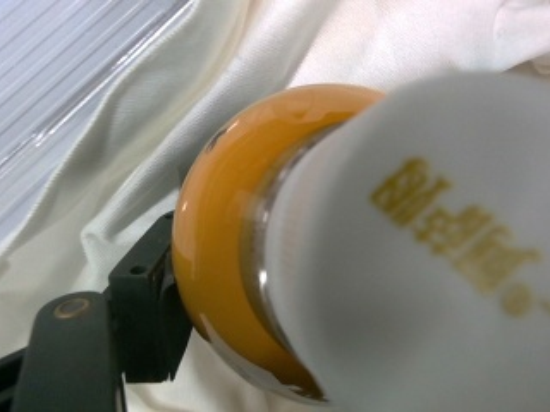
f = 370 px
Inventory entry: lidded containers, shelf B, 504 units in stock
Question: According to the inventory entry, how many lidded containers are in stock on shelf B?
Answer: 504 units

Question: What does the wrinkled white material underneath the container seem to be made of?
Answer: Fabric

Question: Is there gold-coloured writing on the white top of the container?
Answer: Yes, there is

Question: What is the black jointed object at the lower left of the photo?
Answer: A gripper finger

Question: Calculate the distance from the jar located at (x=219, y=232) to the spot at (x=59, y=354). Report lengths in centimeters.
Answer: 3.6

